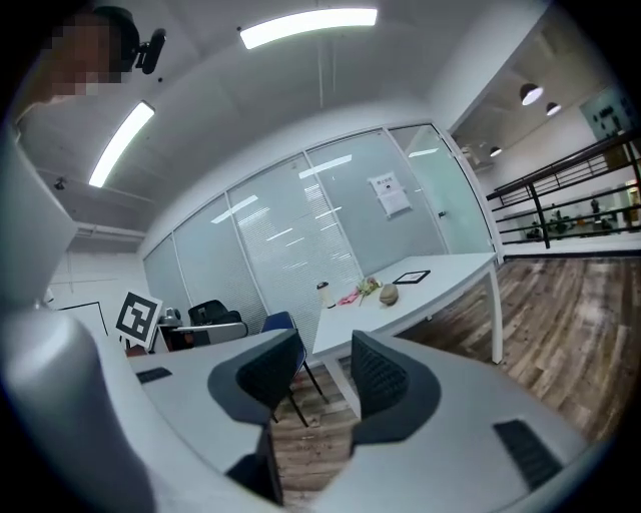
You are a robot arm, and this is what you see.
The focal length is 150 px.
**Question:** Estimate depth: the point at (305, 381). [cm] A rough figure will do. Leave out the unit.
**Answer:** 143

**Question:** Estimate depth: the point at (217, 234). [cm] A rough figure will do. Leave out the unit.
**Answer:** 163

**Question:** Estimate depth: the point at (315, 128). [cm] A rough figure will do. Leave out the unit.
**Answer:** 159

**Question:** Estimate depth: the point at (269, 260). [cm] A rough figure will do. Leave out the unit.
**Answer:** 159

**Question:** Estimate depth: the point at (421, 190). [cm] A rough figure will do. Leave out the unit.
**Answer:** 151

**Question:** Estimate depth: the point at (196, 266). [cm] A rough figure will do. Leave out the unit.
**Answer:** 164

